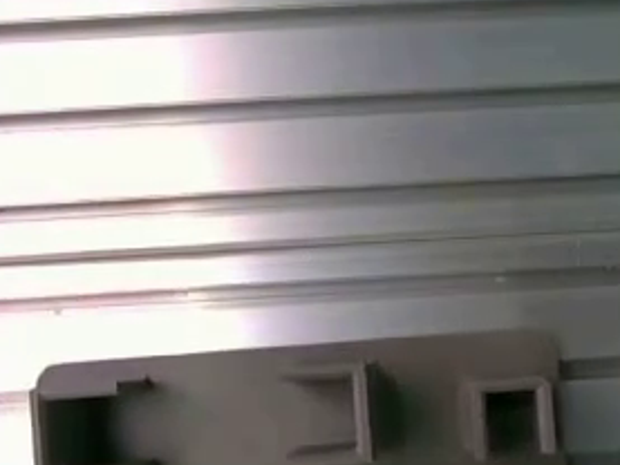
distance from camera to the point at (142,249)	0.394 metres.
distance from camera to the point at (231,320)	0.383 metres.
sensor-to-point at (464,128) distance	0.384 metres.
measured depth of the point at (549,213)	0.374 metres.
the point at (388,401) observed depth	0.364 metres.
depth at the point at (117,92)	0.404 metres.
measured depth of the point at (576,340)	0.364 metres.
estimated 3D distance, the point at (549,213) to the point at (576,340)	0.056 metres.
